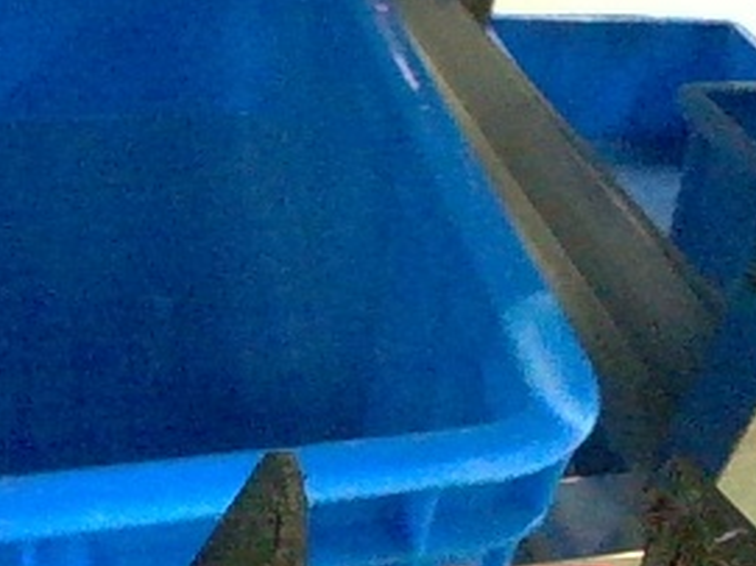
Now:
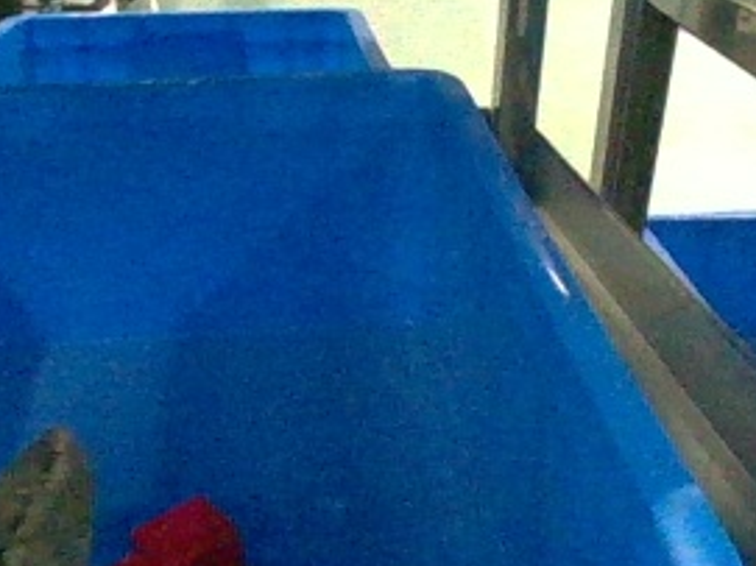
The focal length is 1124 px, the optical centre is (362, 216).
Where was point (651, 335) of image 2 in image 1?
[492, 135]
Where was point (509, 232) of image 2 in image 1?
[356, 19]
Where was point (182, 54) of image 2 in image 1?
out of view
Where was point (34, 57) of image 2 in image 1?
out of view
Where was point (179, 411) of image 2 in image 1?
out of view
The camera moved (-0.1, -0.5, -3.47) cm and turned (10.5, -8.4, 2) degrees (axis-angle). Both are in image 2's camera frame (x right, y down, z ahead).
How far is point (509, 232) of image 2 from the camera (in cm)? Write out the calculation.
Same point in image 1: (356, 19)
Lens distortion: small
With the camera's turn undone = (356, 19) rotated by (-10.5, 8.4, -2) degrees = (518, 224)
Disparity in x = 518 − 509 = 9 px, too small to triangulate
Depth ≈ 45.6 cm
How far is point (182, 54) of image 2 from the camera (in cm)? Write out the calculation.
Same point in image 1: out of view, so can't triangulate
Depth ≈ 108.1 cm
